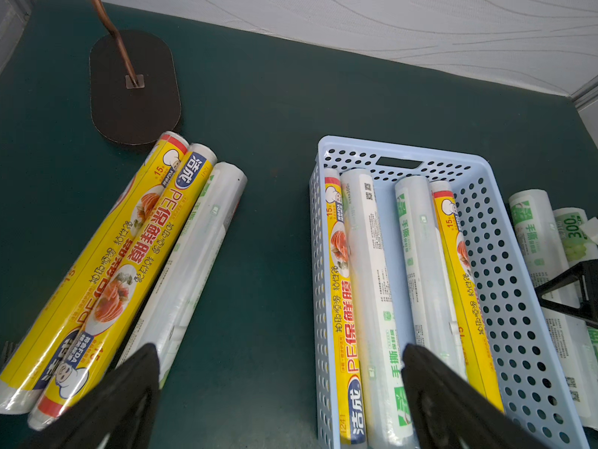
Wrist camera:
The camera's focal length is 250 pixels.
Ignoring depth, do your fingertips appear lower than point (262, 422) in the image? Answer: No.
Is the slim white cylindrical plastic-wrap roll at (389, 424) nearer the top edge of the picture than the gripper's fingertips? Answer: No.
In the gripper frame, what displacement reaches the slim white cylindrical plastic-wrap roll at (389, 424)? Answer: 104 mm right / 195 mm down / 73 mm forward.
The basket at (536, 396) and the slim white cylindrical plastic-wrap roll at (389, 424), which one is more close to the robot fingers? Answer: The slim white cylindrical plastic-wrap roll.
